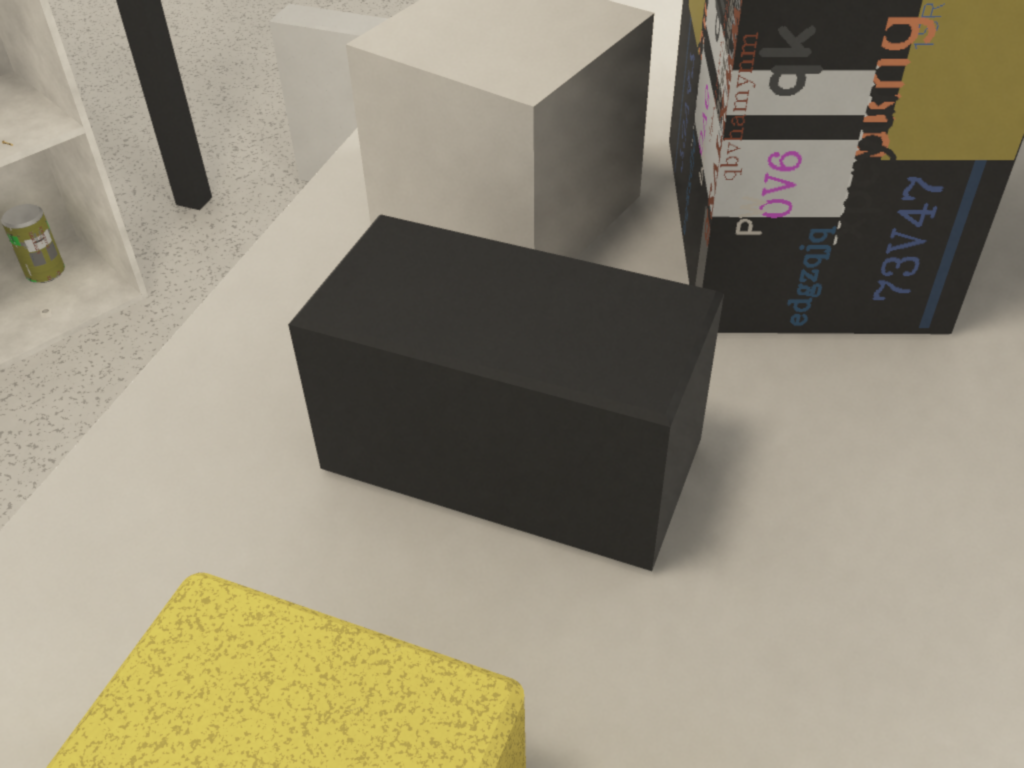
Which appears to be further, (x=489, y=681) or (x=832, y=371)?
(x=832, y=371)

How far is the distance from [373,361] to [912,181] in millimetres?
135

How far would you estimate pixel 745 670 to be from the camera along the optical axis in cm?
21.2

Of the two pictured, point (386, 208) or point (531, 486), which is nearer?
point (531, 486)

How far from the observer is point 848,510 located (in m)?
0.241

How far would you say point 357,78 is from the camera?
0.285 meters

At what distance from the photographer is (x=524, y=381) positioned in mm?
204

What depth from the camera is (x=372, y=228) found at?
240 millimetres

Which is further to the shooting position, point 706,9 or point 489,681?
point 706,9

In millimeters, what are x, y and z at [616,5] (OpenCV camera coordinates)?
(29, -106, 293)

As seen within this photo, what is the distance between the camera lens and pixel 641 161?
32.2 centimetres

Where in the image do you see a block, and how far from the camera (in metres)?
(510,383), 0.204 metres

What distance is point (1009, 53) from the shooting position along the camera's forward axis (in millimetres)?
225

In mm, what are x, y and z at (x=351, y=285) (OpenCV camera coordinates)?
(-34, -21, 225)

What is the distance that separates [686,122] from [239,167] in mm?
1871

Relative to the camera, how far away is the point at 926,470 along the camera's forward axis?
0.249 m

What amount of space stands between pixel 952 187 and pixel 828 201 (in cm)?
2.9

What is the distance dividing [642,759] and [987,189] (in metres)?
0.156
